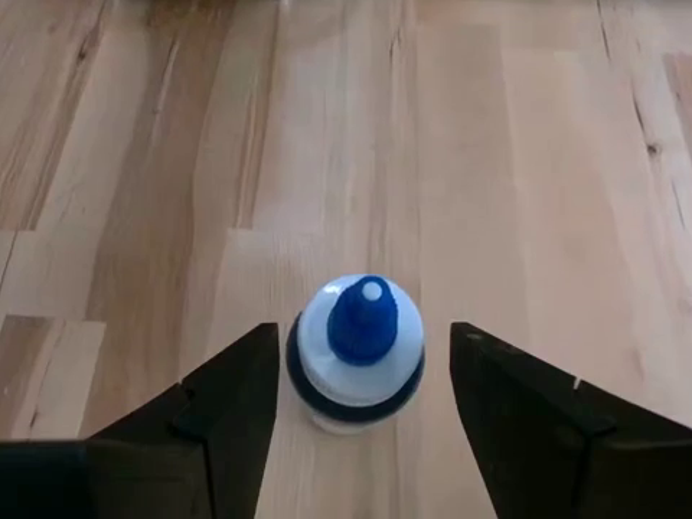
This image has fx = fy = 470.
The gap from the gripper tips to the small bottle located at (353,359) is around 0.016 m.
